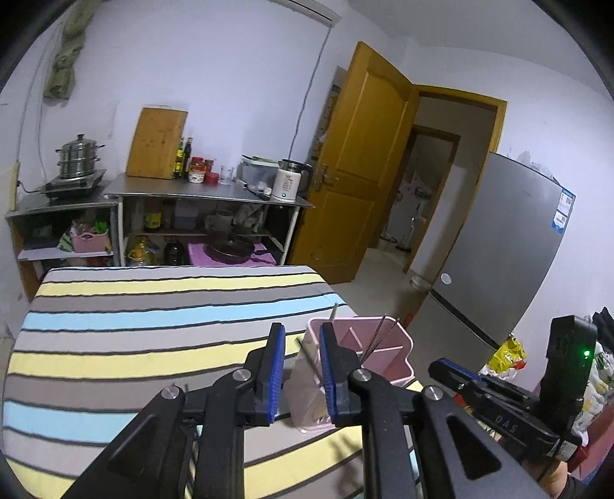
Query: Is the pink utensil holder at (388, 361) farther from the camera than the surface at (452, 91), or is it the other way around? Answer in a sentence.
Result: Of the pink utensil holder at (388, 361) and the surface at (452, 91), the one with the larger depth is the surface at (452, 91).
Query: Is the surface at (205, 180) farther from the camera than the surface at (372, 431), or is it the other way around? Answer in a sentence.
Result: Of the surface at (205, 180) and the surface at (372, 431), the one with the larger depth is the surface at (205, 180).
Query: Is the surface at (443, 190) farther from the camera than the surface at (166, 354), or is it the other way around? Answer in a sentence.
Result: Of the surface at (443, 190) and the surface at (166, 354), the one with the larger depth is the surface at (443, 190).
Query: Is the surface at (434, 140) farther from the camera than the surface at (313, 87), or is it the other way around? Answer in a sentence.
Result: Of the surface at (434, 140) and the surface at (313, 87), the one with the larger depth is the surface at (434, 140).
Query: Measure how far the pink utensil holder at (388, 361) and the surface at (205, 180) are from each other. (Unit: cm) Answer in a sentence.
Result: The vector from the pink utensil holder at (388, 361) to the surface at (205, 180) has a length of 141 cm.
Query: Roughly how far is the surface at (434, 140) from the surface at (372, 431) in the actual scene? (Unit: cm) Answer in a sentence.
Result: The estimated distance from the surface at (372, 431) to the surface at (434, 140) is 367 cm.
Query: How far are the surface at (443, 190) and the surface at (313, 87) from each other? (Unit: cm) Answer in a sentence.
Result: A string stretched from the surface at (443, 190) to the surface at (313, 87) would measure 204 cm.
